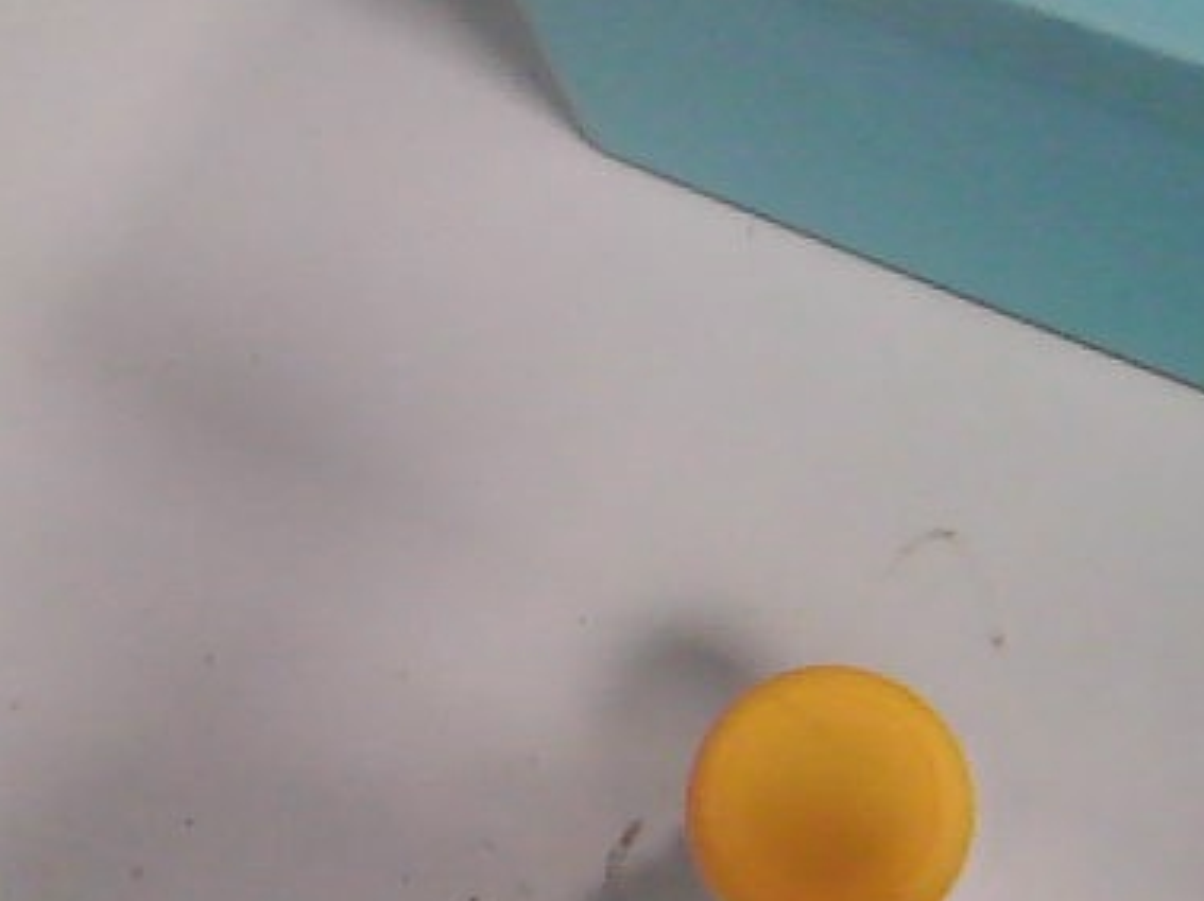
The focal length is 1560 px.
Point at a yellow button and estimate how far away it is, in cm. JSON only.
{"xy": [829, 797], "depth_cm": 20.3}
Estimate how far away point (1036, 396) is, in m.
0.298
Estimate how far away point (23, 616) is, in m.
0.297
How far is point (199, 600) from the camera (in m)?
0.296
